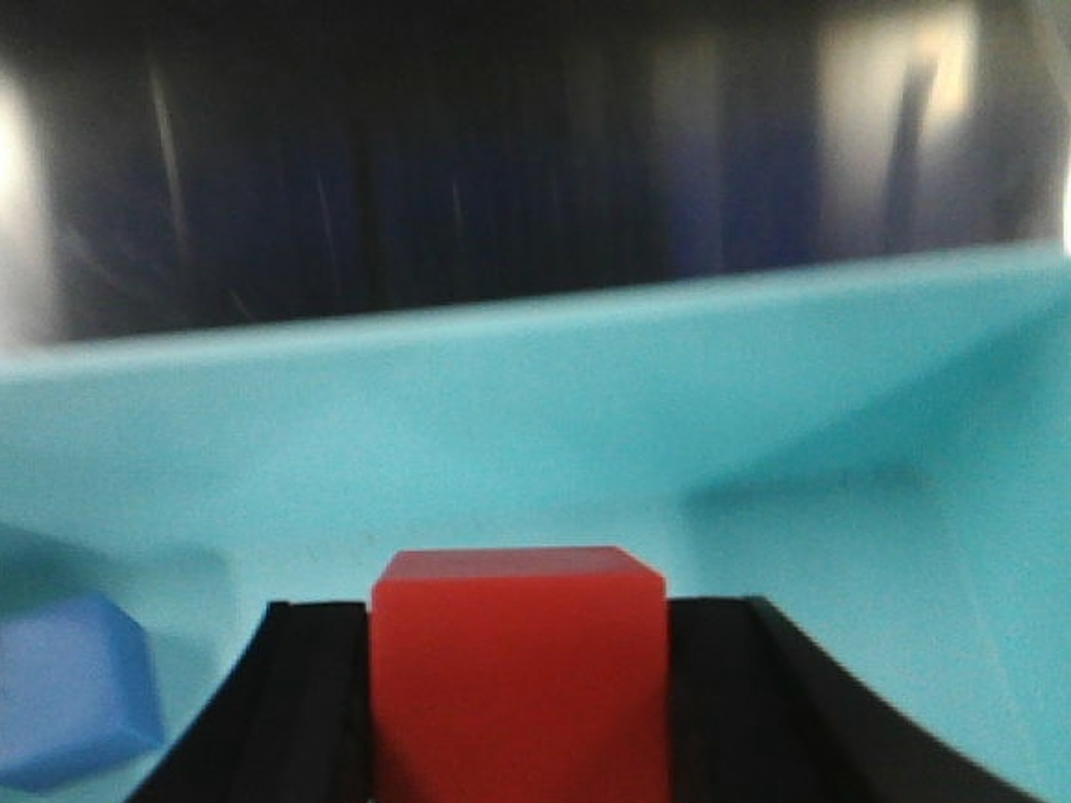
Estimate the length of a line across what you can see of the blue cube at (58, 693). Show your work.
True size: about 4.8 cm
Endpoints: (37, 607), (80, 779)
Size in pixels = sqrt((80 - 37)^2 + (779 - 607)^2) = 177 px
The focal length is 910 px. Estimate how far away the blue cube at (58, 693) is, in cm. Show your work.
Distance = focal length * true size / size in pixels = 910 * 4.8 / 177 = 24.7 cm
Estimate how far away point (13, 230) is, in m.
0.32
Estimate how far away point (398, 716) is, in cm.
10.1
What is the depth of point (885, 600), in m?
0.29
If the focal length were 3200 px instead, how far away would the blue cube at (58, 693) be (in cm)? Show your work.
Distance = focal length * true size / size in pixels = 3200 * 4.8 / 177 = 86.8 cm
